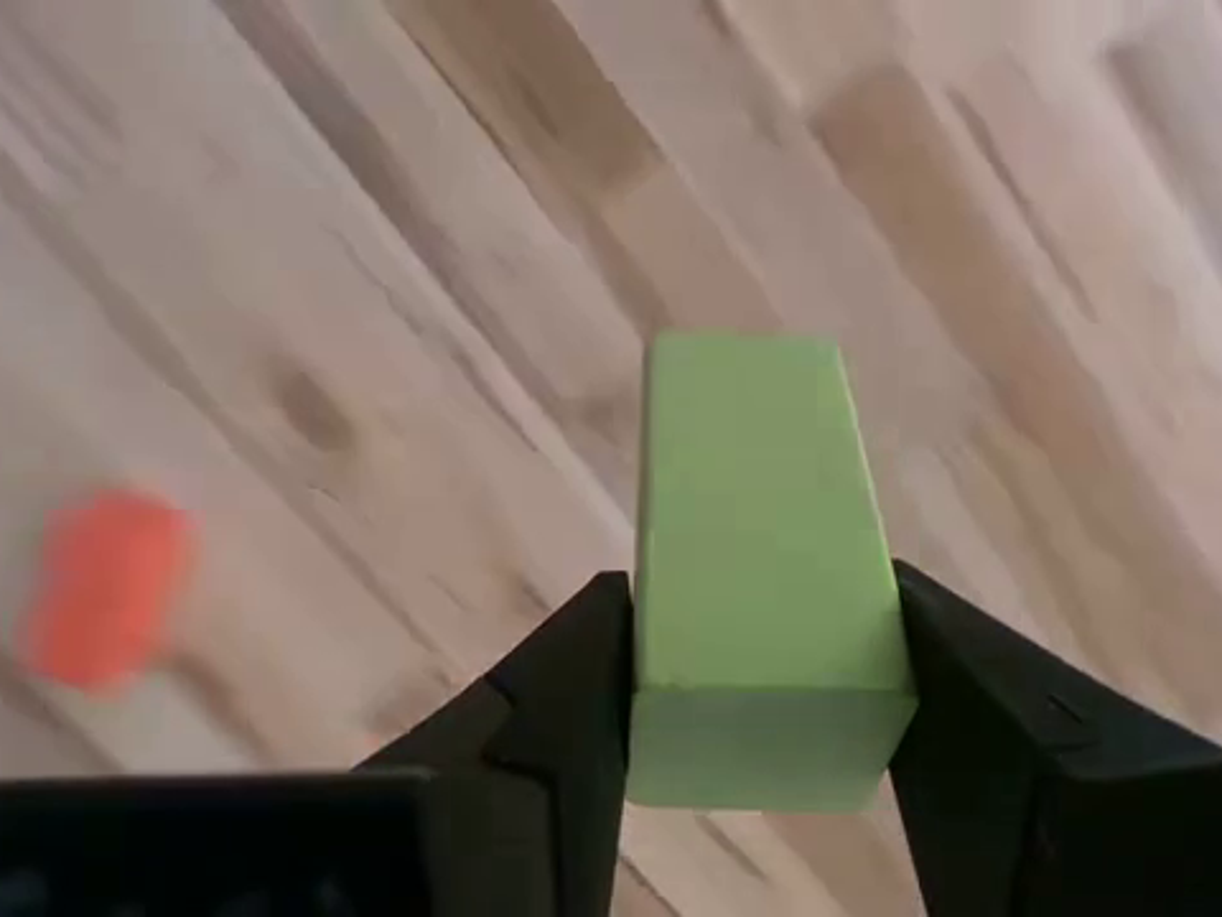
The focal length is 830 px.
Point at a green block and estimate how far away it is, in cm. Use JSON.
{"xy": [775, 686], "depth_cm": 8.4}
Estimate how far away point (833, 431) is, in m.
0.111
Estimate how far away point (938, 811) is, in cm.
7.8
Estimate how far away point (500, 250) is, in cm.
28.6
